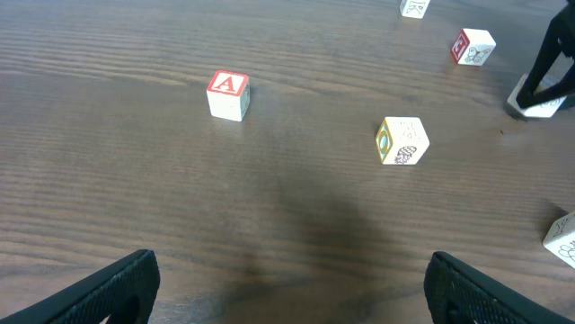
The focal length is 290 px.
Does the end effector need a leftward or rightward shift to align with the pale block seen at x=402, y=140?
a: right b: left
a
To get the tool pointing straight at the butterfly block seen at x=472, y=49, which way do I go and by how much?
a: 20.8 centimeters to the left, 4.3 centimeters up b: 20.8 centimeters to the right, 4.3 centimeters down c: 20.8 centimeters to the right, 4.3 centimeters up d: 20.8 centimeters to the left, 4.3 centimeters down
c
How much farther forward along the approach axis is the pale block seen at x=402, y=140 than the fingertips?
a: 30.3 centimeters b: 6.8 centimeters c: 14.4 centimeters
c
